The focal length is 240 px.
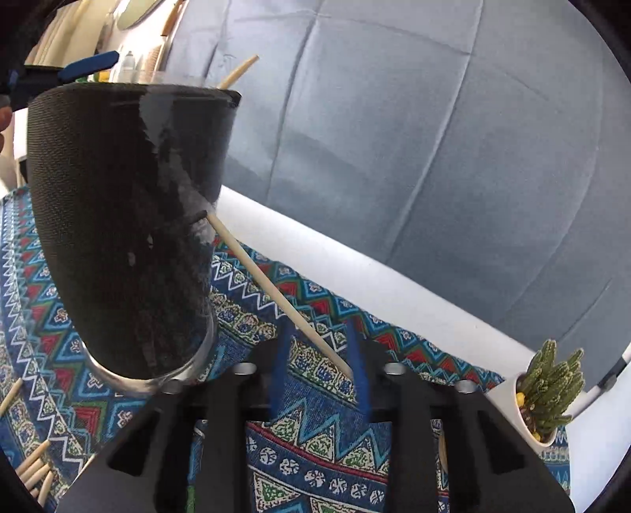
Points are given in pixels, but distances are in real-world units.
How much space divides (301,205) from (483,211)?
244 mm

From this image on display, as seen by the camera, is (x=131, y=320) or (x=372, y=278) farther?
(x=372, y=278)

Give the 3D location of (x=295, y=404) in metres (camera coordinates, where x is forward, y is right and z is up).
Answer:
(0.145, -0.013, -0.097)

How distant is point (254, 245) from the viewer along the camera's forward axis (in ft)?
1.02

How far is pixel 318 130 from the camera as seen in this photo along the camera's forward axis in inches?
11.09

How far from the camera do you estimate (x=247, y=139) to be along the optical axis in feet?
1.08

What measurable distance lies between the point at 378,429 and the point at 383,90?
335mm

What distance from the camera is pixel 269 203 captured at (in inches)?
14.24

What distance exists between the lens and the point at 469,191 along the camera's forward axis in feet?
0.76

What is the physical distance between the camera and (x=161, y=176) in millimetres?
66

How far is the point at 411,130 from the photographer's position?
23.4 cm

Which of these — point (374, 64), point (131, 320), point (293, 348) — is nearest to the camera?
point (131, 320)

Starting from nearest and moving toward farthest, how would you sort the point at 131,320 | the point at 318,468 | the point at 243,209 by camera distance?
1. the point at 131,320
2. the point at 318,468
3. the point at 243,209

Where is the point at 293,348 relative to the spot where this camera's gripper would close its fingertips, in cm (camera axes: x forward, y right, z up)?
(5.4, -1.8, -3.1)

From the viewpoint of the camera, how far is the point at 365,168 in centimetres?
27.8

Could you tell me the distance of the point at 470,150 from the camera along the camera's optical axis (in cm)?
21.3

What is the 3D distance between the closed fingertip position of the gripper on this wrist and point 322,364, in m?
0.07

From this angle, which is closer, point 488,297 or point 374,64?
point 374,64

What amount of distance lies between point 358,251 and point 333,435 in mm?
241

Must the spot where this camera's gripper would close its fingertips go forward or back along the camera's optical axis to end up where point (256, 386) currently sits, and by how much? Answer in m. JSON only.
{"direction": "back", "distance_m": 0.057}

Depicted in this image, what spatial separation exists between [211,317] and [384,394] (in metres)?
0.14

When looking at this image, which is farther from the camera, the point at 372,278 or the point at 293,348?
the point at 372,278

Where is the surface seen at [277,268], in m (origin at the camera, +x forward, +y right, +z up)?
(0.262, -0.041, -0.006)

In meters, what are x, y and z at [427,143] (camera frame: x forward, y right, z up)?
(0.233, 0.128, 0.135)

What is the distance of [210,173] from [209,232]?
3.1 centimetres

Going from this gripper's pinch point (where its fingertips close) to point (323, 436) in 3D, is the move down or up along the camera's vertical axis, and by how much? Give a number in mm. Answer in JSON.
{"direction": "down", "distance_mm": 78}

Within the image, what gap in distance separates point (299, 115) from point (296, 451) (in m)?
0.35
